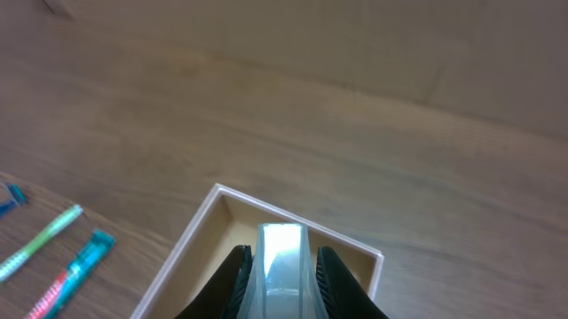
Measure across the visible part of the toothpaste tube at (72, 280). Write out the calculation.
Actual size ~ 2.8 cm
Opposite edges: (62, 271), (79, 286)
Apparent size = sqrt((79 - 62)**2 + (286 - 271)**2) = 23 px
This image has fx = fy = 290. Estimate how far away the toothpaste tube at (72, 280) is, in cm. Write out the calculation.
Distance = focal length * actual size / apparent size = 290 * 2.8 / 23 = 35.3 cm
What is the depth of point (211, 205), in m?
0.31
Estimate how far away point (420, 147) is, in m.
0.46
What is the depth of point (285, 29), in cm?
48.7
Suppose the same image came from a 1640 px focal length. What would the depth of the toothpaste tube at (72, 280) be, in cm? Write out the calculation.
Distance = focal length * actual size / apparent size = 1640 * 2.8 / 23 = 199.7 cm
